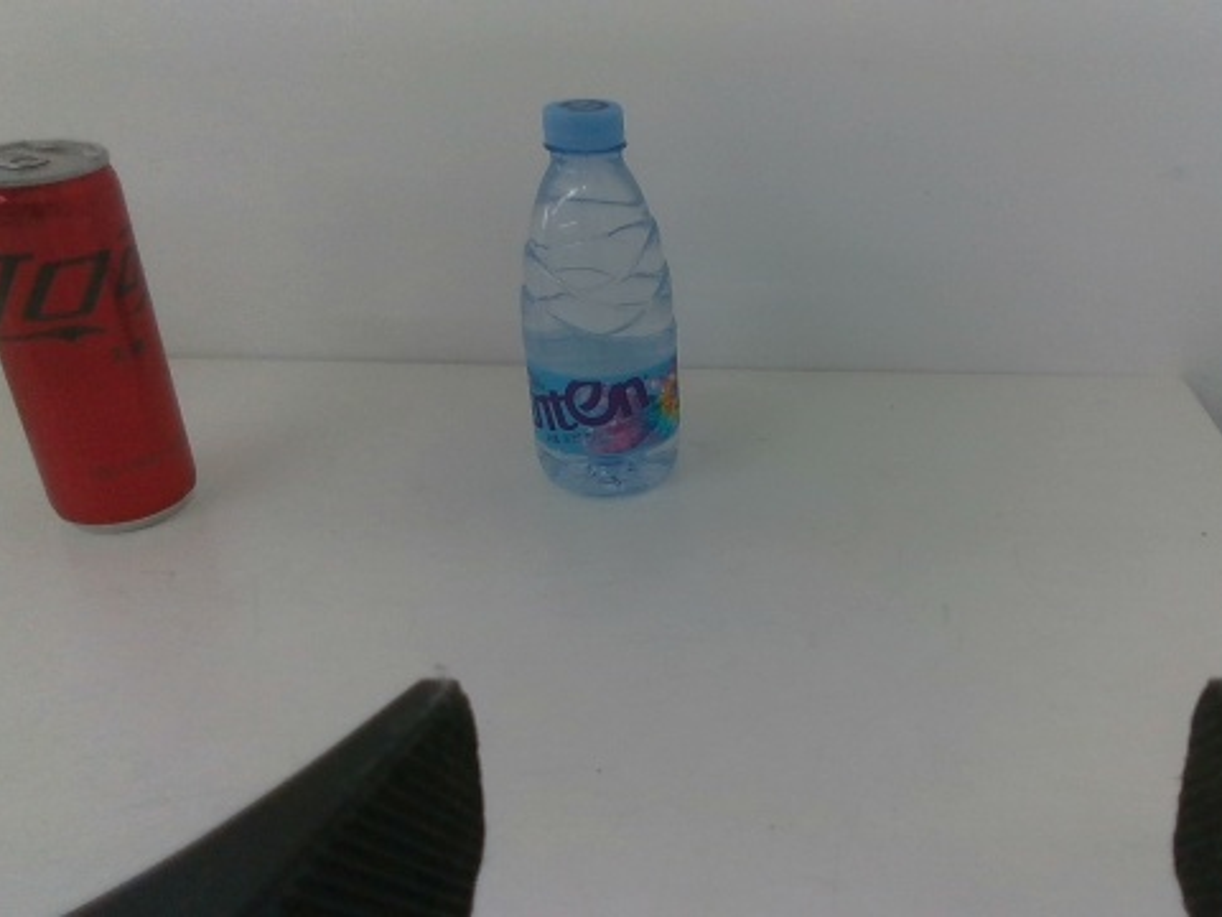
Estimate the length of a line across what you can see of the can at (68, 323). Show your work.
Physical size ≈ 15.9 cm
Edge pixels: (20, 140), (122, 526)
Size in the image = sqrt((122 - 20)^2 + (526 - 140)^2) = 399 px
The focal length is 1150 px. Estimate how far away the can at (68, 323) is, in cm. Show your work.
Distance from the camera = focal length * physical size / size in the image = 1150 * 15.9 / 399 = 45.8 cm
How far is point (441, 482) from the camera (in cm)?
53.4
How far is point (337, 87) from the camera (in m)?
0.587
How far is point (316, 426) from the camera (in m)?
0.584
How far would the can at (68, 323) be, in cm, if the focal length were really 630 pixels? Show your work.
Distance from the camera = focal length * physical size / size in the image = 630 * 15.9 / 399 = 25.1 cm
